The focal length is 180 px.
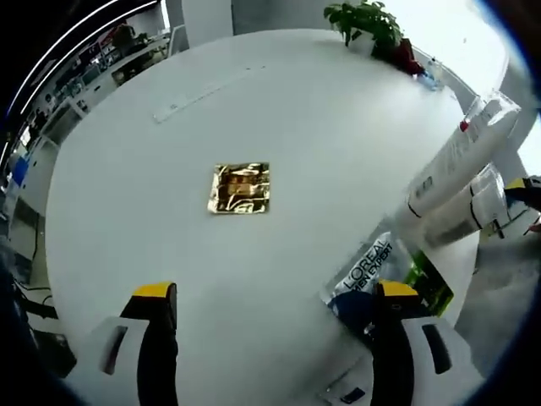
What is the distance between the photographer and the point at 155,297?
0.068m

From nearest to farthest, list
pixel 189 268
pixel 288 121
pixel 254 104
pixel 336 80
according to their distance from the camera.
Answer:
pixel 189 268 → pixel 288 121 → pixel 254 104 → pixel 336 80

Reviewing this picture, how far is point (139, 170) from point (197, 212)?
0.441 feet

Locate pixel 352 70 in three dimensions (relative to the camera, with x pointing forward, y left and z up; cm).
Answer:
(37.6, -22.5, 38.1)

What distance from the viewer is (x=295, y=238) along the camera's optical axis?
0.167m

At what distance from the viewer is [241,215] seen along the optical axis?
6.99 inches

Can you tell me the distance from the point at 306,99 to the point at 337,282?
0.286 metres

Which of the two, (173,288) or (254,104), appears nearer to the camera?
(173,288)

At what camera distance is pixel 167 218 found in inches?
6.87

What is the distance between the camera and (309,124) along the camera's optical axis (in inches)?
9.48

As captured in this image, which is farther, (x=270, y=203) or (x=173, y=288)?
(x=270, y=203)

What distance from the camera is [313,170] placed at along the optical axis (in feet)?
0.664

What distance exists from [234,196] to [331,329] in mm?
165

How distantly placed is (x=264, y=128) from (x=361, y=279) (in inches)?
8.64

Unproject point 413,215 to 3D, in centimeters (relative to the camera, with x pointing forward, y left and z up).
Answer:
(14.6, -14.6, -1.3)

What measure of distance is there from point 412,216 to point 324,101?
0.241m

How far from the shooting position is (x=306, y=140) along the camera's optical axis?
0.225 m

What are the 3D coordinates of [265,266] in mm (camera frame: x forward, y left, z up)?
(155, 8, -57)

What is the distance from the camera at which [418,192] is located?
13.2cm

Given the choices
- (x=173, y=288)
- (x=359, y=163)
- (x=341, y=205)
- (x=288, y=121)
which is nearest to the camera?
(x=173, y=288)

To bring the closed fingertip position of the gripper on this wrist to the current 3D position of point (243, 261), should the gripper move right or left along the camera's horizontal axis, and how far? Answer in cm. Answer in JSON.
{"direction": "left", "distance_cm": 2.5}

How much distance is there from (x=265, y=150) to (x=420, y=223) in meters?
0.222

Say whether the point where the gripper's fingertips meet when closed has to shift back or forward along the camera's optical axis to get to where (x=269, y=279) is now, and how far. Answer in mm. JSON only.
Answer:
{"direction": "forward", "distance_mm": 26}

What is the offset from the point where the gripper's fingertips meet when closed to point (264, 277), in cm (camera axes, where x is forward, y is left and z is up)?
(2.6, 0.7, -1.7)

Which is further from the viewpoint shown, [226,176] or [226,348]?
[226,176]

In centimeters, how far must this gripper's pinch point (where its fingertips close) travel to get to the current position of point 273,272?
3.1

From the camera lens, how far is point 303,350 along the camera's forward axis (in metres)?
0.118
